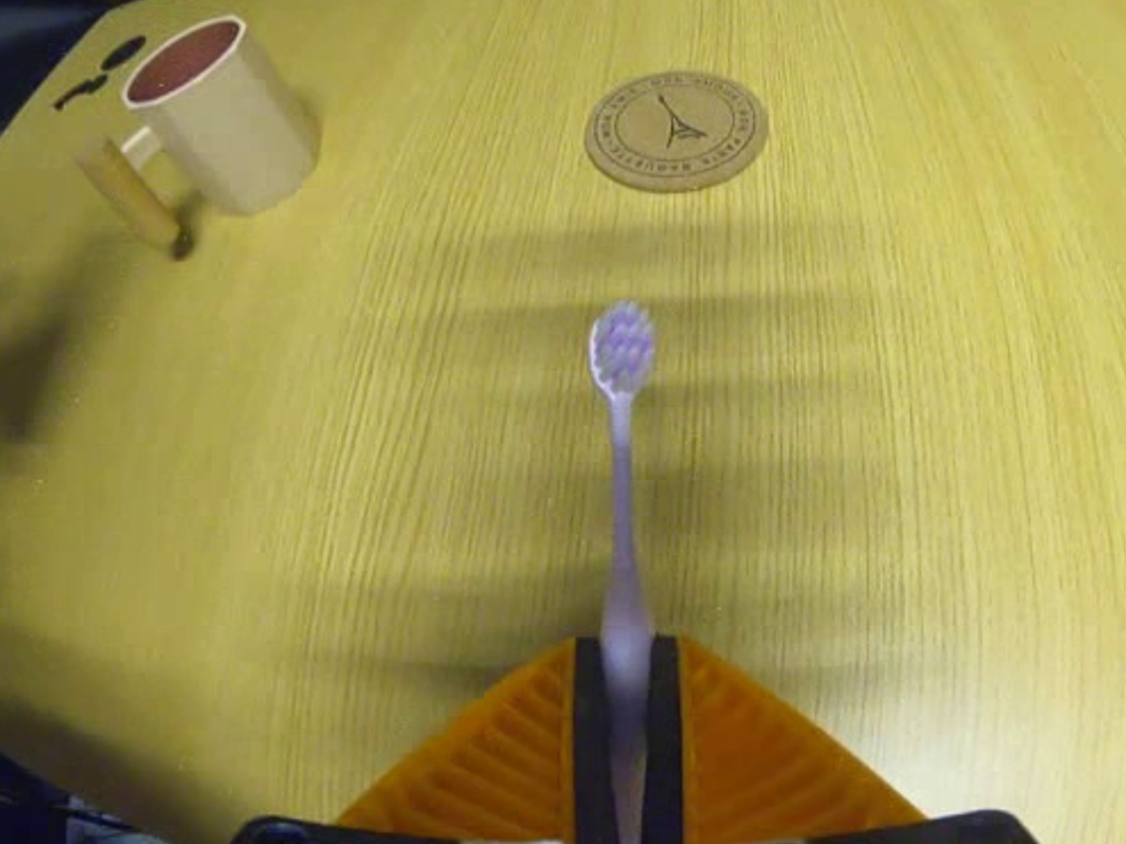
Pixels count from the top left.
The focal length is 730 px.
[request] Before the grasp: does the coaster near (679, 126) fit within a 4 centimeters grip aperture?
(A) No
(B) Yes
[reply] (A)
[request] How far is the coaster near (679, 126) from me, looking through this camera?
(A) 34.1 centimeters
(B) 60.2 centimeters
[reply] (A)
